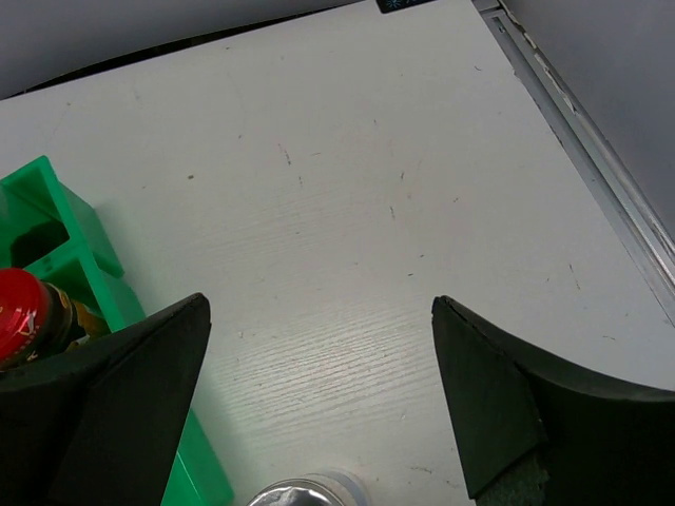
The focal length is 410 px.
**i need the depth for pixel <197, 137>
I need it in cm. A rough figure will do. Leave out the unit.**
49

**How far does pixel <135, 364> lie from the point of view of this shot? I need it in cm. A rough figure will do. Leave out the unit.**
9

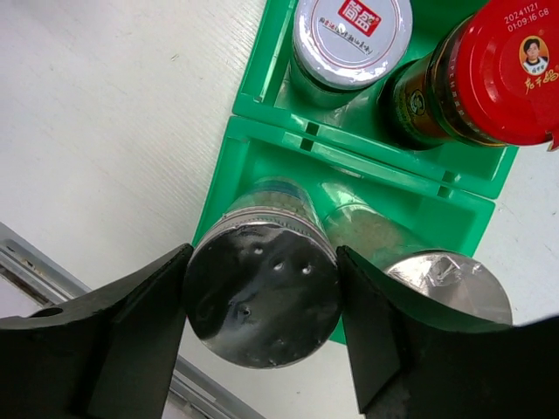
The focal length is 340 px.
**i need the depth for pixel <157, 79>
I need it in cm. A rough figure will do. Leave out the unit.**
27

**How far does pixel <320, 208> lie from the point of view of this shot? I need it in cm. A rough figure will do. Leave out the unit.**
29

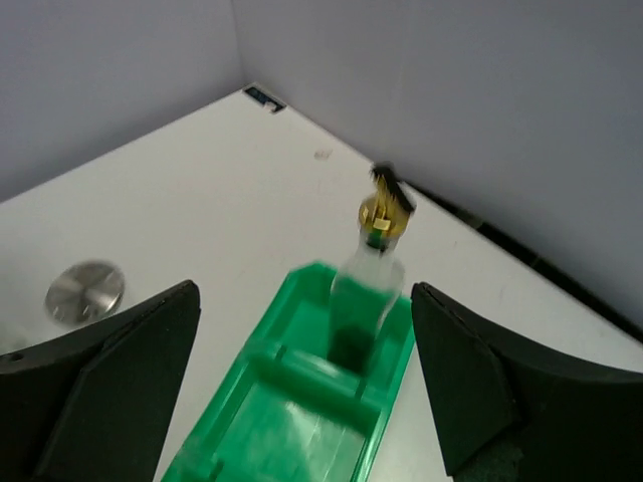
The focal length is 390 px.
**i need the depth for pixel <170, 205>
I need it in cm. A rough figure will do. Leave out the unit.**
64

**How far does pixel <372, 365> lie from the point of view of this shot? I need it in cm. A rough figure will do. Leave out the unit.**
45

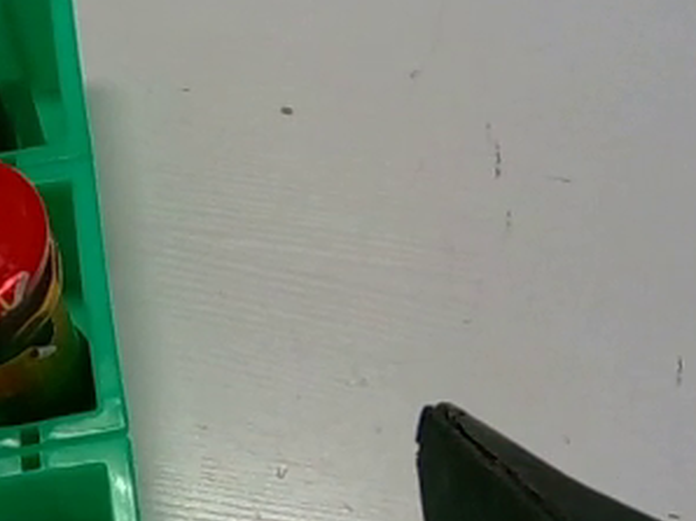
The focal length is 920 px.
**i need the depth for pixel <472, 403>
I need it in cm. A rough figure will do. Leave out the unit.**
42

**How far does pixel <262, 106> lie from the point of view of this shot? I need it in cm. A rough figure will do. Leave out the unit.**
49

